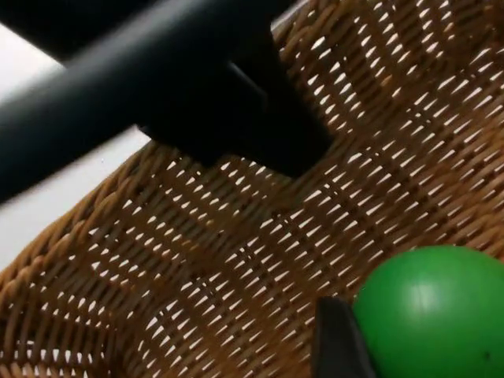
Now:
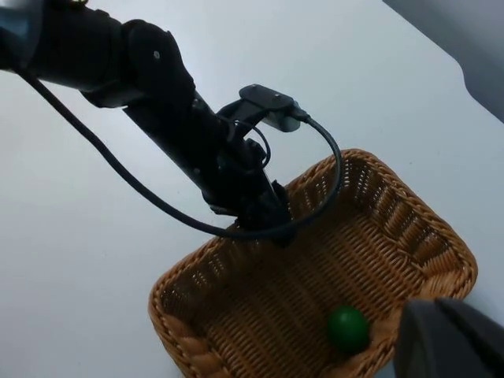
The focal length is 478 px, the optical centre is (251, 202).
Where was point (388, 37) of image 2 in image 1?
out of view
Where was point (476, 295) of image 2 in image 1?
out of view
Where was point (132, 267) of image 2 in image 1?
hidden
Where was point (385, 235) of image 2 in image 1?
out of view
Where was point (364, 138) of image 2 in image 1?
out of view
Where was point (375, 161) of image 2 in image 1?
out of view
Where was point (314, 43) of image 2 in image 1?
out of view
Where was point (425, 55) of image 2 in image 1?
out of view
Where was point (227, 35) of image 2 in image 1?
out of view
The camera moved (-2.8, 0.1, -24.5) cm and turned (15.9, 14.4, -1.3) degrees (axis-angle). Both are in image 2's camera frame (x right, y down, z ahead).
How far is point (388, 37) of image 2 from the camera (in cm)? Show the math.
Same point in image 1: out of view, so can't triangulate
Depth ≈ 67.7 cm
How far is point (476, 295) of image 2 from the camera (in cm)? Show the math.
Same point in image 1: out of view, so can't triangulate
Depth ≈ 52.2 cm
